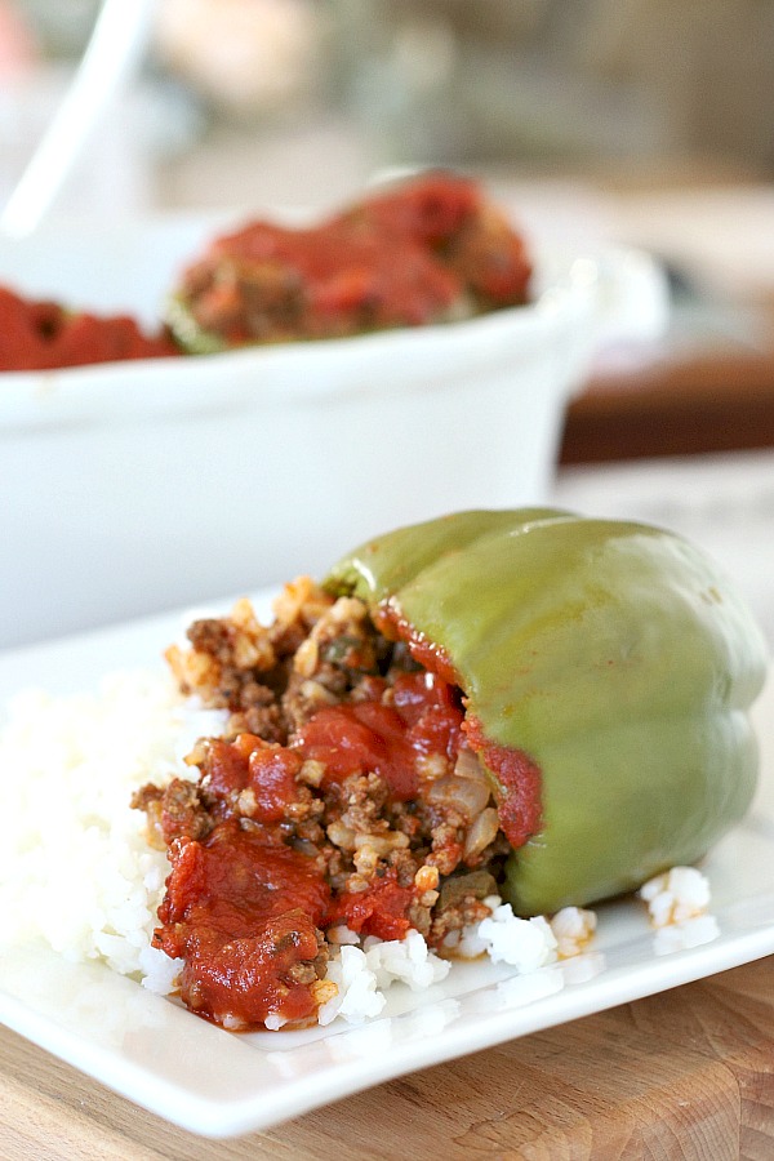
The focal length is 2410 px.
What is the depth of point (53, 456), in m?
0.632
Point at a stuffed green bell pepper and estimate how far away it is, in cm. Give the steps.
Location: (581, 686)
Endpoints: (445, 520), (708, 845)
Span in the image = √((708 − 445)² + (845 − 520)²) = 418 px
True span ≈ 8.3 cm
Distance from the camera = focal length × true span ÷ span in the image = 2410 × 8.3 ÷ 418 = 47.9 cm
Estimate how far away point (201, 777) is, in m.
0.478
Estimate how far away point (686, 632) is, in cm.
48.9
